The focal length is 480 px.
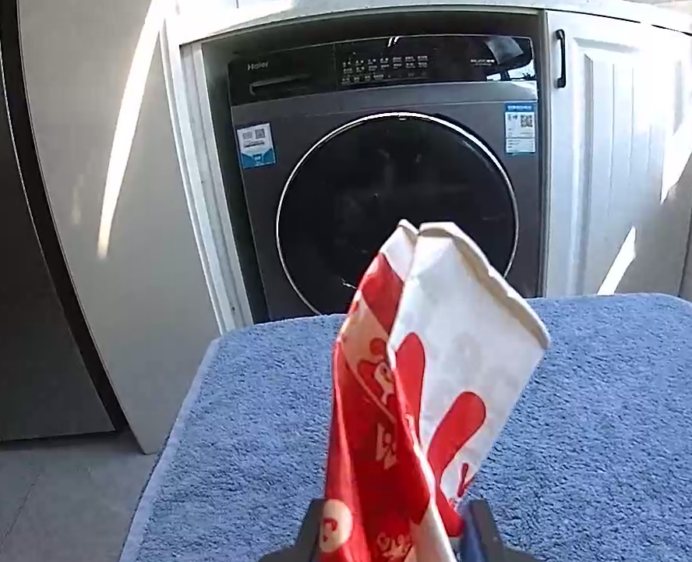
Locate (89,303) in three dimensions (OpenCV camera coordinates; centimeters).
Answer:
(-56.8, 2.2, 95.4)

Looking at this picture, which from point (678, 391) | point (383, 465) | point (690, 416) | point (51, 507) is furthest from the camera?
point (51, 507)

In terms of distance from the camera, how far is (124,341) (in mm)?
990

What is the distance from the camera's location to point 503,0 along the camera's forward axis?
80.2 cm

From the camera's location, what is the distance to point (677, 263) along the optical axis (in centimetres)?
100.2

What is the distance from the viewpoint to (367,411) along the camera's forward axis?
0.101 m

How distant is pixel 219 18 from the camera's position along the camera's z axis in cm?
82.8

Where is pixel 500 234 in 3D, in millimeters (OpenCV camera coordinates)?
(309, -103, 937)

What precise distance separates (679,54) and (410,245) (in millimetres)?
1119

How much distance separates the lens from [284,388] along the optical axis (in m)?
0.443

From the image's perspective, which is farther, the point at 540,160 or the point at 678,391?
the point at 540,160

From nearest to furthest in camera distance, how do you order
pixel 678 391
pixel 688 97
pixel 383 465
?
pixel 383 465 < pixel 678 391 < pixel 688 97

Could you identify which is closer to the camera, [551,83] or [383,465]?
[383,465]

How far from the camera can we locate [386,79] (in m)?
0.848

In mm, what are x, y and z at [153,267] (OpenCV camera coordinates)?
(-389, -41, 923)

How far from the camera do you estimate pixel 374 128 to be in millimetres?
870

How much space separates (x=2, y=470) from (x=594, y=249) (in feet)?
5.797

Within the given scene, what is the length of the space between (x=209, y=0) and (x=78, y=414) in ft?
3.704

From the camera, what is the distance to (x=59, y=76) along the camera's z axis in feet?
2.505

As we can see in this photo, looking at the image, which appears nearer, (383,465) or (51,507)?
(383,465)

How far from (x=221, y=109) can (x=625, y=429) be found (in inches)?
34.98

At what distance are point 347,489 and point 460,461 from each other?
0.138ft

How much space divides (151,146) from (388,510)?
2.914ft
